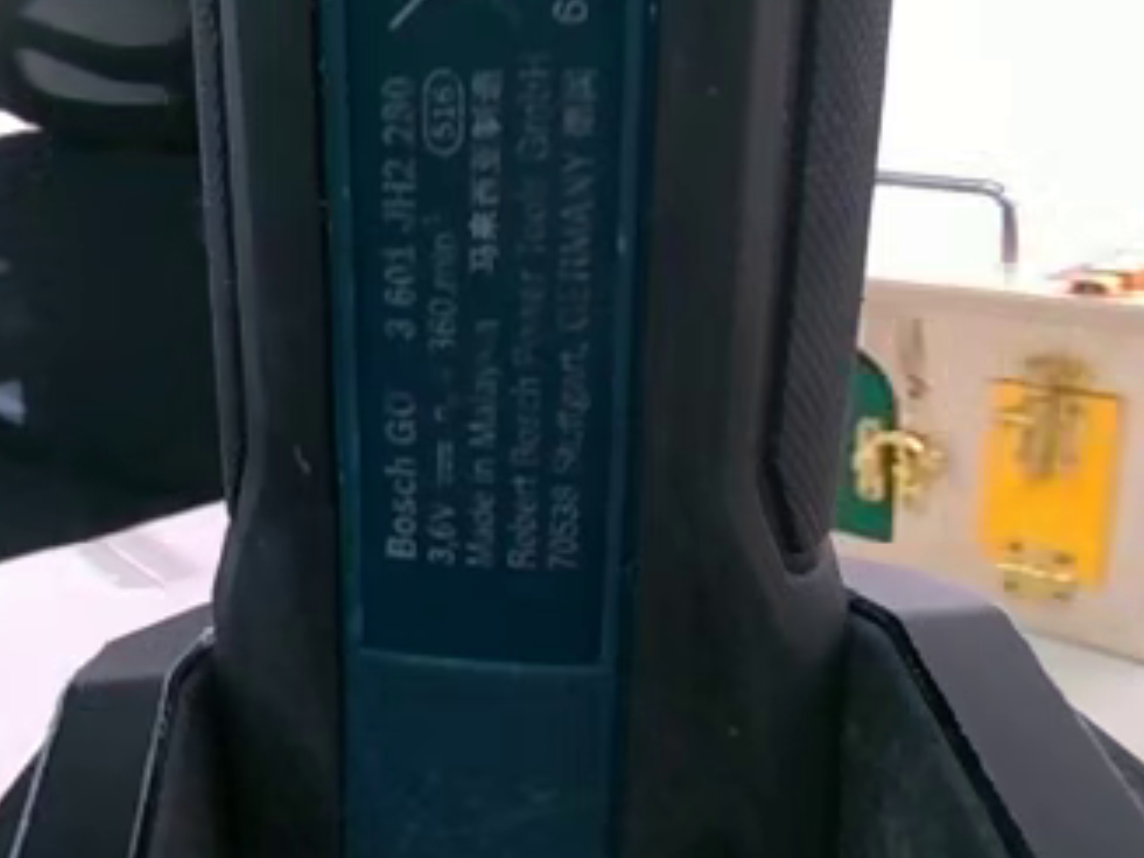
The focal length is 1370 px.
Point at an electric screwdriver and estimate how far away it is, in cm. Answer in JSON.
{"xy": [540, 19], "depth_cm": 6.1}
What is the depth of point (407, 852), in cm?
7.8
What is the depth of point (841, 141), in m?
0.065
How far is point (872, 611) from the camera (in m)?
0.080
